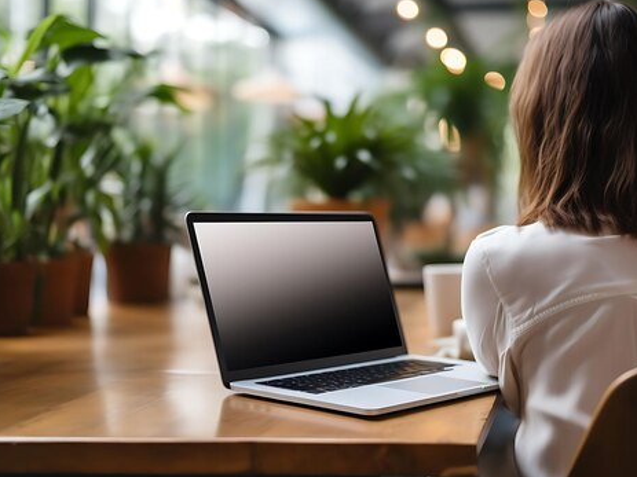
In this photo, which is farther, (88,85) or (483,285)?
(88,85)

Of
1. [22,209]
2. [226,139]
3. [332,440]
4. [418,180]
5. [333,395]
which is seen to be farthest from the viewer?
[226,139]

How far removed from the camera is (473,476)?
104 cm

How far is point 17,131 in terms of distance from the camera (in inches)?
83.9

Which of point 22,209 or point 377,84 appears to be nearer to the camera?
point 22,209

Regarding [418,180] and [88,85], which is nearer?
[88,85]

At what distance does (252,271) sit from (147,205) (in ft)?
4.44

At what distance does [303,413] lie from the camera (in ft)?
3.92

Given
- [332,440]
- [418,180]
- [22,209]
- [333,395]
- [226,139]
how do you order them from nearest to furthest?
1. [332,440]
2. [333,395]
3. [22,209]
4. [418,180]
5. [226,139]

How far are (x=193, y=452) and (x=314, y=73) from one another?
34.2 feet

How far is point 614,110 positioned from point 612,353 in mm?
337

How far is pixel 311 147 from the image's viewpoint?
118 inches

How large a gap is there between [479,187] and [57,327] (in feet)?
10.6

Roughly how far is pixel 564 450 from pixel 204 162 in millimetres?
7882

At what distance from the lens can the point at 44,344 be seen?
6.20 feet

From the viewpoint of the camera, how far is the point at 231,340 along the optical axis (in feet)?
4.50

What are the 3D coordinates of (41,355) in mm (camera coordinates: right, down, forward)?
(-486, 205, 1748)

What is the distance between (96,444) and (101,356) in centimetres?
70

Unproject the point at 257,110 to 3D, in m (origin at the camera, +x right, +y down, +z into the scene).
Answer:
(-0.64, -1.35, 10.46)

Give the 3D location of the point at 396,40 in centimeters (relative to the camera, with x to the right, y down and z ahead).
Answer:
(75, -188, 938)

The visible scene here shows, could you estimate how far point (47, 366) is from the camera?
1624 millimetres

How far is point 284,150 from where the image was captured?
3122 mm

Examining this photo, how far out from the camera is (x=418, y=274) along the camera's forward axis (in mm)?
3248
